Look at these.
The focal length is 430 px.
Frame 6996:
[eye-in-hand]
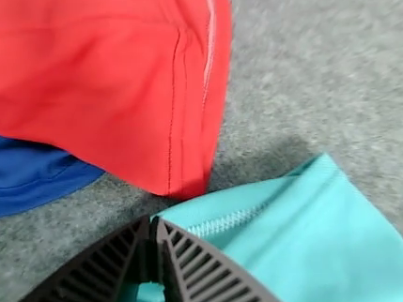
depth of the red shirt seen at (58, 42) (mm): 195
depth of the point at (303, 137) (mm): 246
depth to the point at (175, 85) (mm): 206
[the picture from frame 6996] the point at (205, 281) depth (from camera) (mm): 99
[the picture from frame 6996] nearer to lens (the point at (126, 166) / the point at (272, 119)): point at (126, 166)
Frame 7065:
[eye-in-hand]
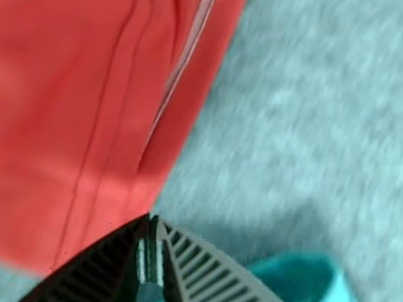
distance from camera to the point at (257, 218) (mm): 158
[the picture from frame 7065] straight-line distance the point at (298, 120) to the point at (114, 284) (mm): 89
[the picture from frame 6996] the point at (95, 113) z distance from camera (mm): 196
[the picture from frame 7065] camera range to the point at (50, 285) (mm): 93
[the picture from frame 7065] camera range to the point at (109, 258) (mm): 106
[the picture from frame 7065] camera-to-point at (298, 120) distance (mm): 154
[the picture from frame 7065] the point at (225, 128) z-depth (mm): 150
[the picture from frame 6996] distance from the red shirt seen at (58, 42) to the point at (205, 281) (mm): 142
